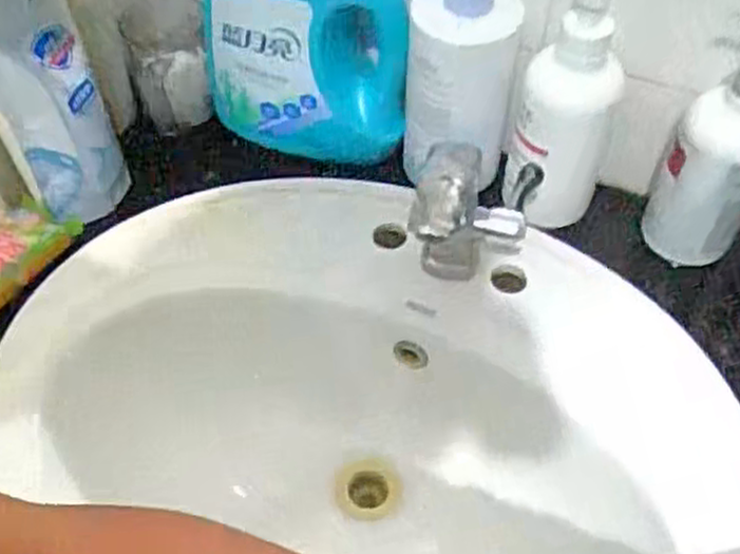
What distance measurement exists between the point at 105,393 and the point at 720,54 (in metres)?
0.517

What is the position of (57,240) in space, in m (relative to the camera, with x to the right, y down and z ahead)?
(-0.257, -0.030, 0.650)

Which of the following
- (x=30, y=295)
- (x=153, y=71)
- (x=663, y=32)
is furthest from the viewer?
(x=153, y=71)

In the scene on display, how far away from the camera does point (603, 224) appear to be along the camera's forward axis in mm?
680

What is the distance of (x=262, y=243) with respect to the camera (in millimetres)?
667

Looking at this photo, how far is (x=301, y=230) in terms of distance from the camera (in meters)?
0.668

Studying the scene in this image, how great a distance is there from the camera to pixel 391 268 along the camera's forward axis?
64.7 cm

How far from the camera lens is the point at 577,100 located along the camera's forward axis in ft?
1.863

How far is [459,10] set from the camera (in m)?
0.575

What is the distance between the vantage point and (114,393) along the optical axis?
623 millimetres

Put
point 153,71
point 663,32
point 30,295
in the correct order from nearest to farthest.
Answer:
1. point 663,32
2. point 30,295
3. point 153,71

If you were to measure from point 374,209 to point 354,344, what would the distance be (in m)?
0.113

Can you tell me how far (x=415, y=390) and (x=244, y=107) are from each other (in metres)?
0.289

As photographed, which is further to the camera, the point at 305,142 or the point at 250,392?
the point at 305,142

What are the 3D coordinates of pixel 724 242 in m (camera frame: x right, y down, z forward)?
(0.272, -0.026, 0.630)

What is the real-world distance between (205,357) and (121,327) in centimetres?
7.0

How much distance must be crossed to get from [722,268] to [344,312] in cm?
30.1

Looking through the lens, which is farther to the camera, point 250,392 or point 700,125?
point 250,392

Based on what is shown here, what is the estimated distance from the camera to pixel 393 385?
0.649 meters

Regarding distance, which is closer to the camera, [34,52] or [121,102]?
[34,52]

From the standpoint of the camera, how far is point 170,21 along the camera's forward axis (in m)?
0.745

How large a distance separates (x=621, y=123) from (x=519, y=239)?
12.4 centimetres

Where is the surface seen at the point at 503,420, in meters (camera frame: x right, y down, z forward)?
(0.104, 0.113, 0.630)
